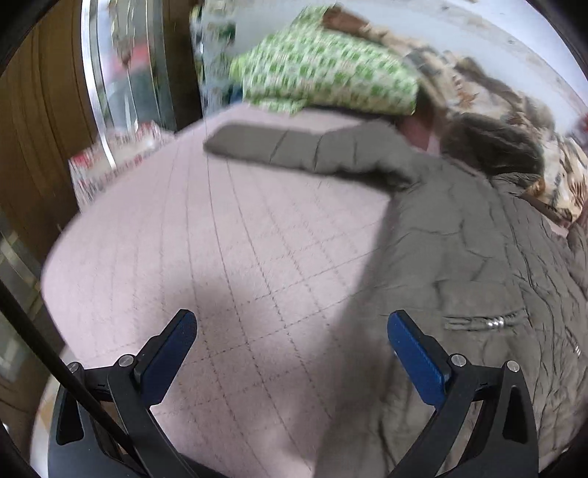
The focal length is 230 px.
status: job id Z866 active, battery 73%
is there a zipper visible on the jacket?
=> yes, there's a zipper on the jacket.
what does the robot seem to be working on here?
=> it looks like it's handling or folding a jacket laid out on a bed.
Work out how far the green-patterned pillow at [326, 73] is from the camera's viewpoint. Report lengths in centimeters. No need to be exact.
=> 44
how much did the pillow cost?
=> can't tell from the photo
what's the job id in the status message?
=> it's Z866
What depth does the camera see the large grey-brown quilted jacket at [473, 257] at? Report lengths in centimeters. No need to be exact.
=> 20
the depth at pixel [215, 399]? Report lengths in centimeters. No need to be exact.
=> 14
